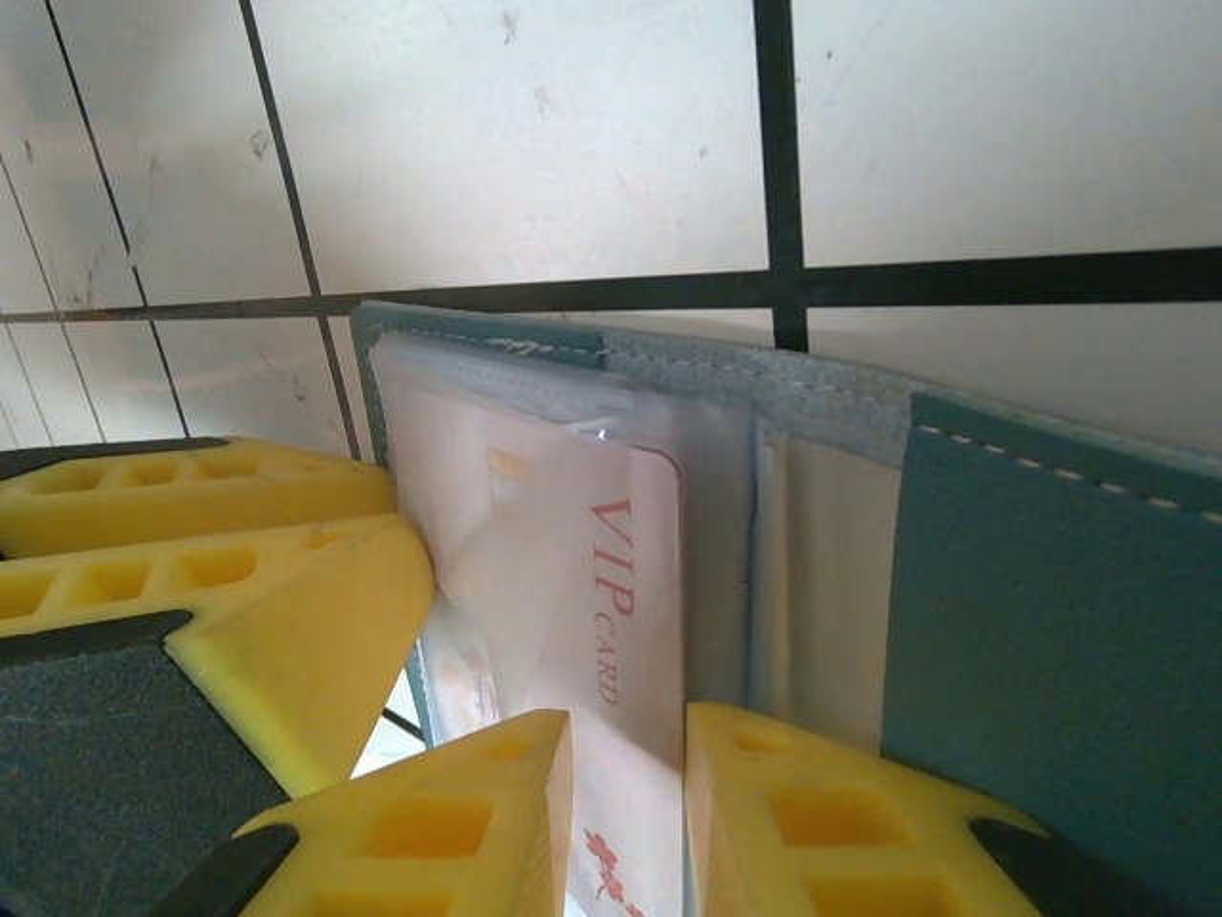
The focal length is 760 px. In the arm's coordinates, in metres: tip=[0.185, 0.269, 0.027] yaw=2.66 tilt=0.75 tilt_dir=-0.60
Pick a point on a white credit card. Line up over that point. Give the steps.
White credit card: pixel (621, 595)
Where the gripper would land: (639, 735)
Error right in the picture: about -0.003 m
Error up in the picture: about 0.019 m
Picture right, in the arm's axes = (cos(yaw), sin(yaw)) = (cos(2.66), sin(2.66)) = (-0.886, 0.463)
Picture up, in the arm's axes = (-sin(yaw), cos(yaw)) = (-0.463, -0.886)
Move = error right * picture right + error up * picture up = -0.003 * (-0.886, 0.463) + 0.019 * (-0.463, -0.886) = (-0.006, -0.018) m
Target = tip + move = (0.185, 0.269) + (-0.006, -0.018) = (0.179, 0.251) m
Distance to move = sqrt((-0.006)^2 + (-0.018)^2) = 0.019 m
Lined up before the move (within 0.02 m)? 0.019 < 0.02, so yes
